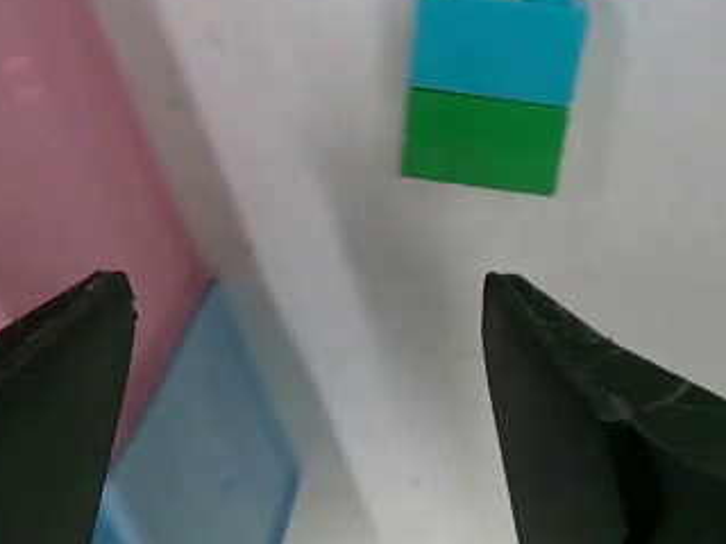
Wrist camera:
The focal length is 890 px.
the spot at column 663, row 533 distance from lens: 7.1 centimeters
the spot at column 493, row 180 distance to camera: 18.4 centimeters
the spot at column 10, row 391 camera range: 9.9 centimeters
